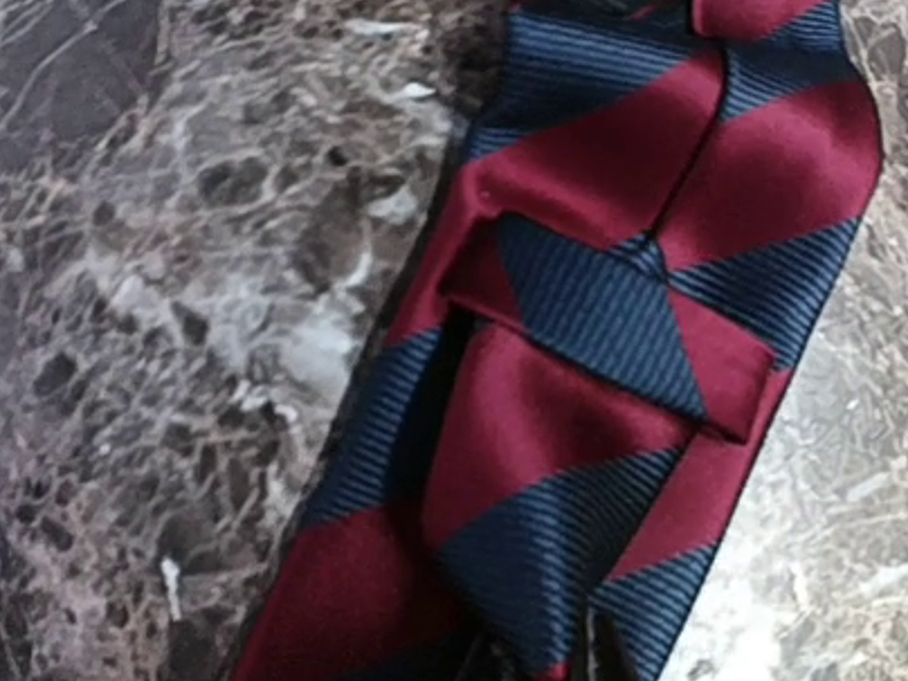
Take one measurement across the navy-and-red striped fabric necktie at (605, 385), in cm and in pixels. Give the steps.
True size: about 5.4 cm
Opposite edges: (406, 300), (755, 450)
Size in pixels = sqrt((755 - 406)^2 + (450 - 300)^2) = 380 px
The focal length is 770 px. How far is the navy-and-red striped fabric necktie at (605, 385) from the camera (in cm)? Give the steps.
Distance = focal length * true size / size in pixels = 770 * 5.4 / 380 = 10.9 cm
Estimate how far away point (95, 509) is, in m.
0.091
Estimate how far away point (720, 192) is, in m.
0.111
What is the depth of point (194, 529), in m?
0.094
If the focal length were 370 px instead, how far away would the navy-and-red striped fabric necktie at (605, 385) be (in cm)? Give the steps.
Distance = focal length * true size / size in pixels = 370 * 5.4 / 380 = 5.3 cm
